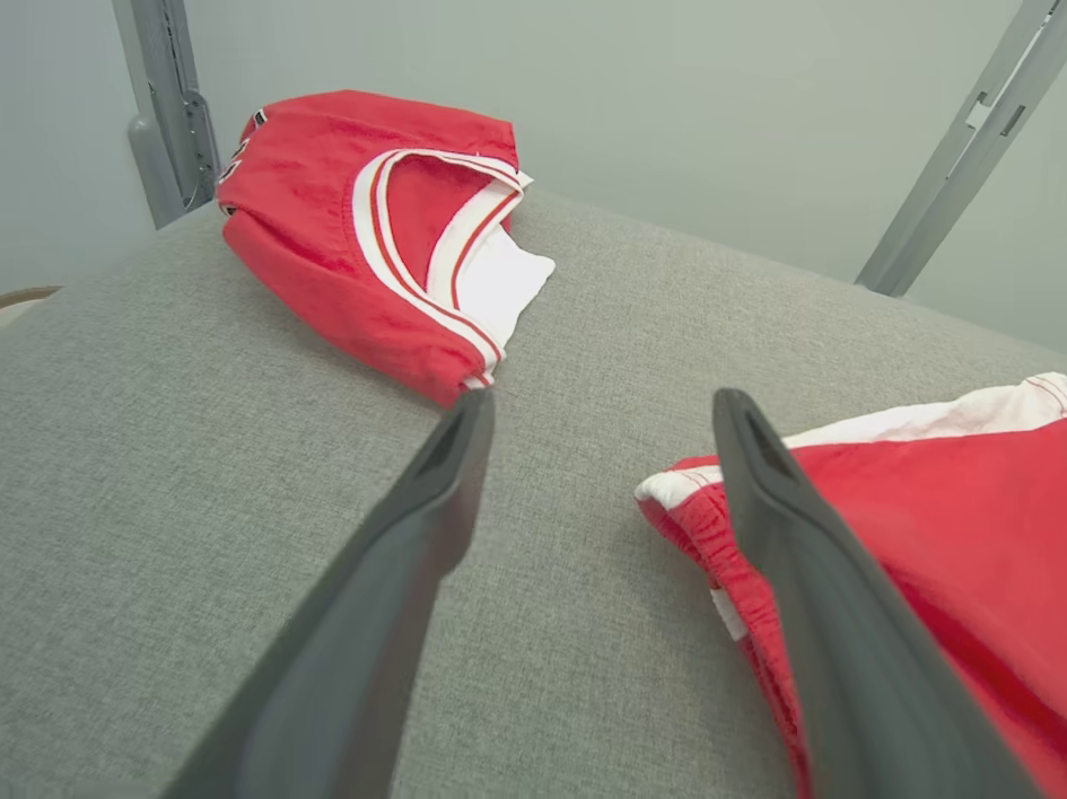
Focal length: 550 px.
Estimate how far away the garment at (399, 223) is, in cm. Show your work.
Actual span: about 17.3 cm
Edges: (242, 139), (535, 296)
Apparent span = sqrt((535 - 242)^2 + (296 - 139)^2) = 332 px
Depth = focal length * actual span / apparent span = 550 * 17.3 / 332 = 28.7 cm
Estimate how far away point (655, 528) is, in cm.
22.9
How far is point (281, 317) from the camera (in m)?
0.279
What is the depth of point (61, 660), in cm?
16.2
